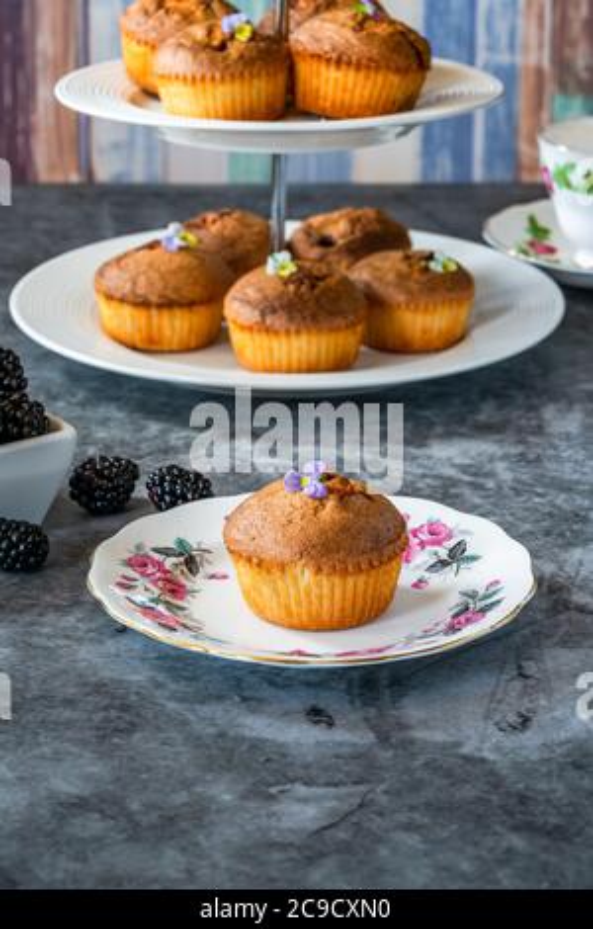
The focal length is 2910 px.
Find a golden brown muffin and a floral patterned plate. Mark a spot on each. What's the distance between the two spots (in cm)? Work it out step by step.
Golden brown muffin: pixel (317, 550), depth ≈ 109.4 cm
Floral patterned plate: pixel (220, 623), depth ≈ 110.5 cm
Difference in the image plane ≈ 4.6 cm
Depth difference = 110.5 − 109.4 = 1.1 cm
Distance = √(difference in the image plane² + depth difference²) = √(4.6² + 1.1²) = 4.7 cm
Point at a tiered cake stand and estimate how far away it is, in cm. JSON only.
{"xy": [218, 368], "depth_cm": 139.5}
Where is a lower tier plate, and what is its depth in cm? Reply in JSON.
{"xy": [216, 366], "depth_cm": 140.6}
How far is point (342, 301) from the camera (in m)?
1.38
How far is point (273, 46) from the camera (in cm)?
142.1
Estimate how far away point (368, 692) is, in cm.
107.6
